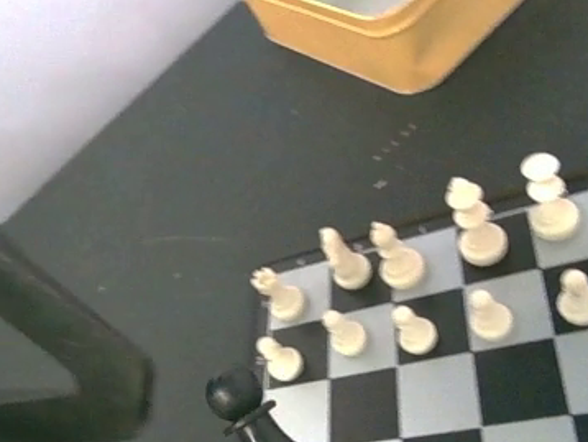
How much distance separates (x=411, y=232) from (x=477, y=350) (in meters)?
0.071

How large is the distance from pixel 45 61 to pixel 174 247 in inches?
10.43

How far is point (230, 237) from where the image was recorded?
38.9 centimetres

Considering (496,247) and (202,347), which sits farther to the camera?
(202,347)

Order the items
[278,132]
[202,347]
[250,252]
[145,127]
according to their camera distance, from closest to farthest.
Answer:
[202,347], [250,252], [278,132], [145,127]

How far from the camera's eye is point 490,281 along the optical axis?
270mm

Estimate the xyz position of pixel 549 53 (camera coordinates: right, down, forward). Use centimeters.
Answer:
(13.7, -8.9, 35.6)

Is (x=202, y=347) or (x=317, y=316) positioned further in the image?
(x=202, y=347)

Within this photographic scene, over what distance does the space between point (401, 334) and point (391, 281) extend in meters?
0.028

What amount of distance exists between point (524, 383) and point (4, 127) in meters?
0.505

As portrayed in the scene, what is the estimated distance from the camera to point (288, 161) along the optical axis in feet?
1.333

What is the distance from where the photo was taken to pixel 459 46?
0.379 meters

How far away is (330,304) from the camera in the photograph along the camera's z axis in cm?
30.4

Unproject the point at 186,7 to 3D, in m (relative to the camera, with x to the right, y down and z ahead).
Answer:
(-0.100, -0.197, 0.613)

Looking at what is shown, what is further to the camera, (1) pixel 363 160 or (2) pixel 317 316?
(1) pixel 363 160

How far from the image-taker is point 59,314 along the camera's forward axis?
0.117m

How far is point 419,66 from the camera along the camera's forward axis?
372 millimetres

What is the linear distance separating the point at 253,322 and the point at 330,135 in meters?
0.131

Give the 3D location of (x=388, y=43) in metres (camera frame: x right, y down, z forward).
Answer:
(0.051, -0.096, 0.362)

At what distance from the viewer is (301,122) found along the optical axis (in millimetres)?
423

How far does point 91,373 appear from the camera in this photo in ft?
0.380

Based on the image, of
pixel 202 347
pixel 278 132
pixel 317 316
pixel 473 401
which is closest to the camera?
pixel 473 401

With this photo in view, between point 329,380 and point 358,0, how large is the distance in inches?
12.30
